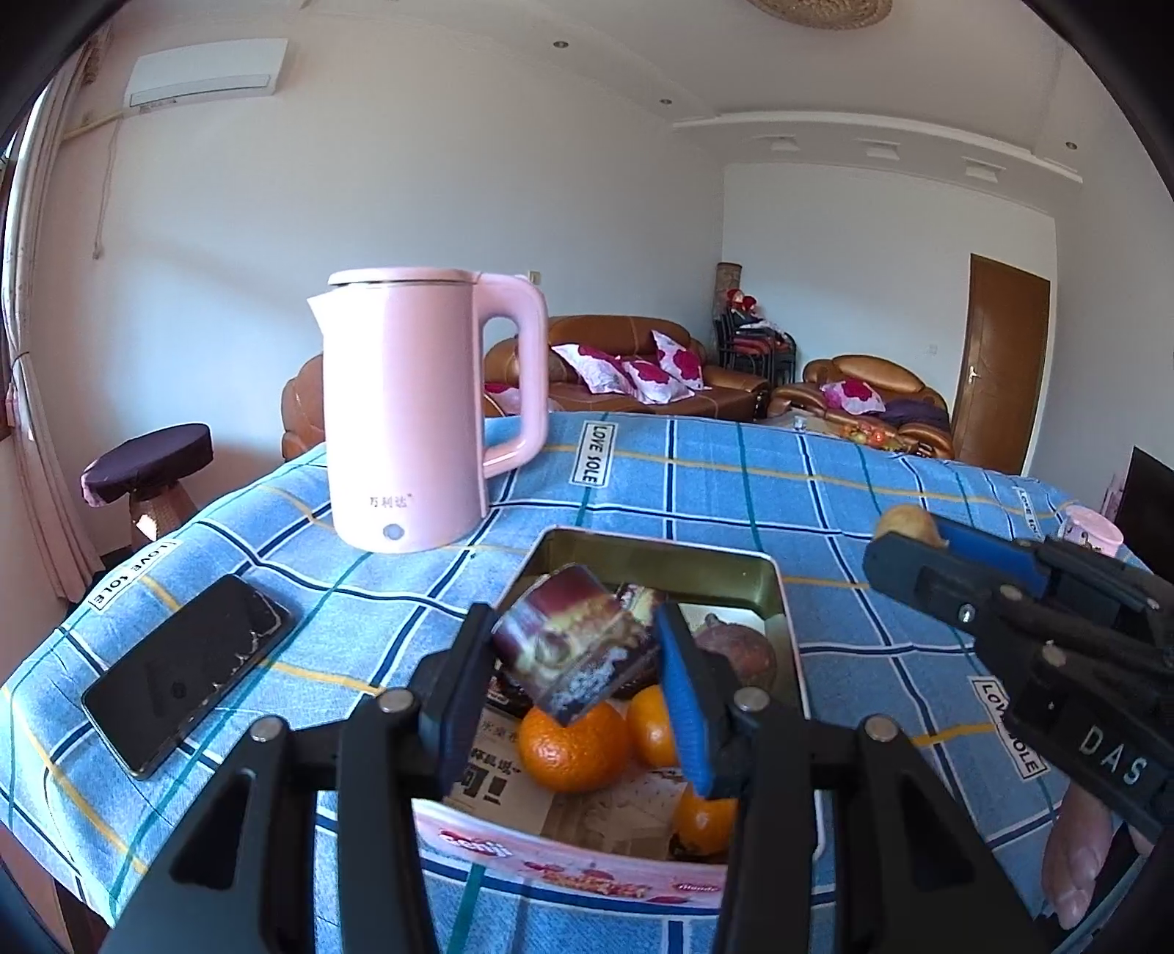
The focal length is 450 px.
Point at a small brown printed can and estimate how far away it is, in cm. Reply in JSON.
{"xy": [574, 652], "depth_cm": 9.6}
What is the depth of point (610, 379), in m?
2.323
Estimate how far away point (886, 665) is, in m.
0.224
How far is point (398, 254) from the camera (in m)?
1.953
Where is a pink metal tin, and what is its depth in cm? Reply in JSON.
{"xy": [664, 549], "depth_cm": 27.7}
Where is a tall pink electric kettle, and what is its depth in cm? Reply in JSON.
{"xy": [417, 410], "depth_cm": 30.8}
